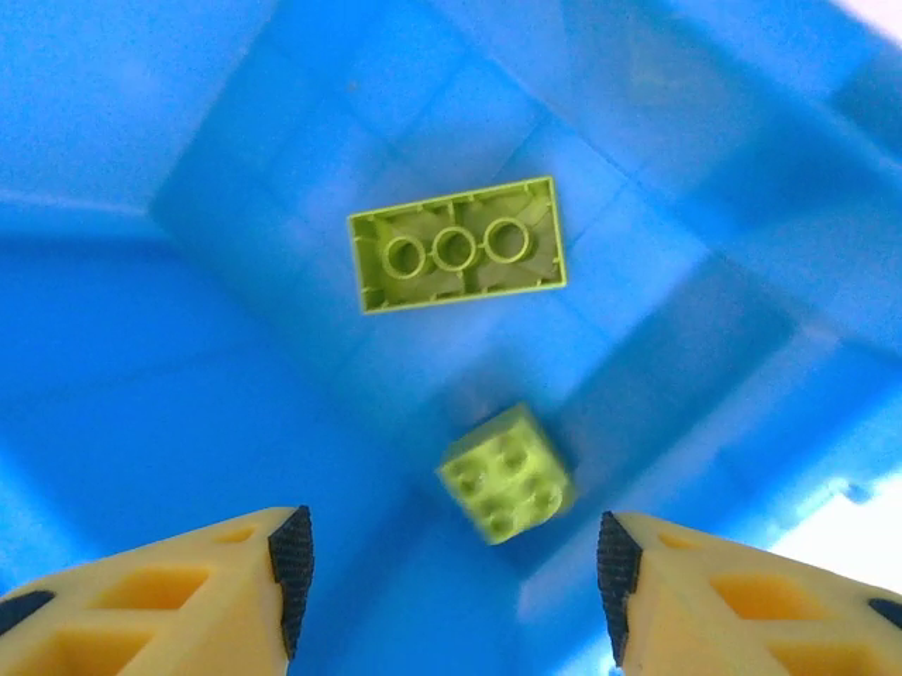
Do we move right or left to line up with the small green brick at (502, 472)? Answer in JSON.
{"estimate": "right"}

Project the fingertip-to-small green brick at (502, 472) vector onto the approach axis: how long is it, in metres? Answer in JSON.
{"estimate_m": 0.064}

